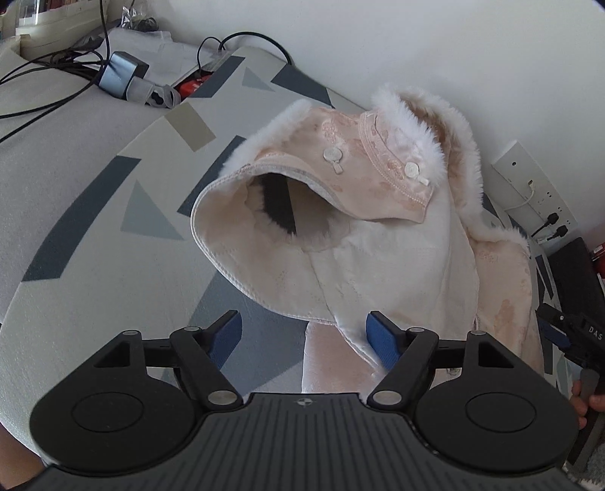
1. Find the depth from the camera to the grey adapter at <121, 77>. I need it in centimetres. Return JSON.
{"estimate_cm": 25.7}
